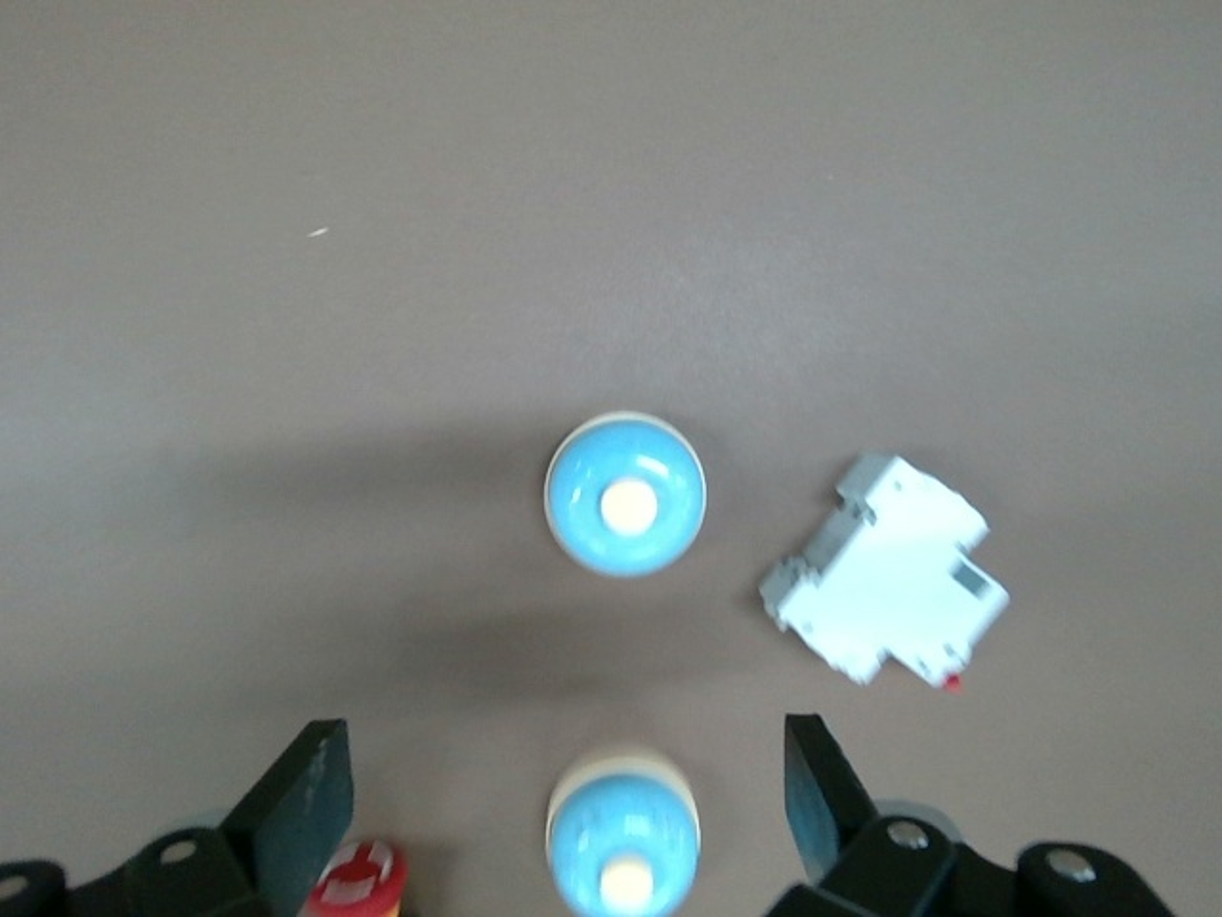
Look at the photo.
Planning a pinch grasp: is the white breaker seen at 881,591 narrower than the 4.8 centimetres finger gap? Return a boolean.

false

